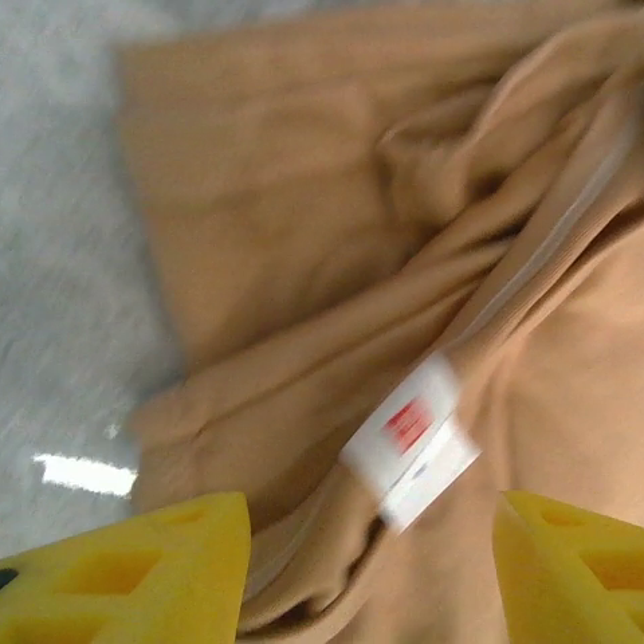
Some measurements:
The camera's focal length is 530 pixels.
(1) How far forward, along the gripper's axis, is the neck label at pixel (411,442) from the tips of the jaws in m? A rough figure will do.
Solution: 0.02 m
